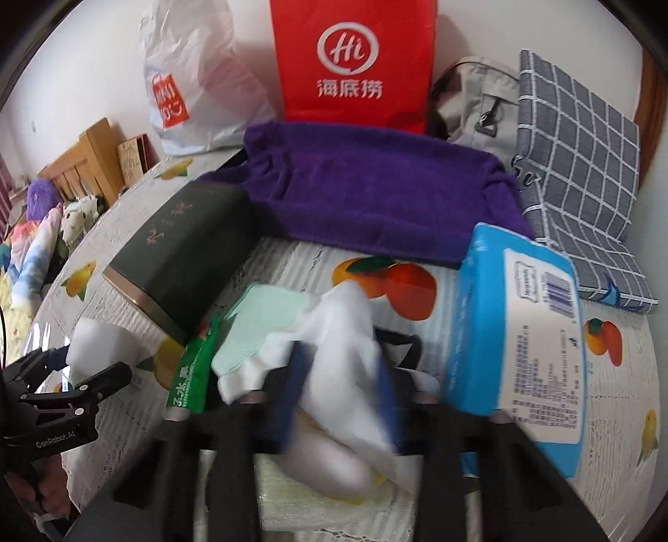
Measured from the camera, point (246, 284) is 8.0in away.
From the lens, point (345, 194) is about 10.4in away.
In this photo, of point (529, 198) and point (351, 151), the one closer to the camera is point (529, 198).
Of point (546, 381) and point (549, 176), the one in front from the camera's view is point (546, 381).
Point (216, 97) is at a depth of 10.8in.
Point (529, 198) and point (216, 97) sit about 17.2in from each other.
From point (546, 381) to point (549, 176) it is 10.6in.
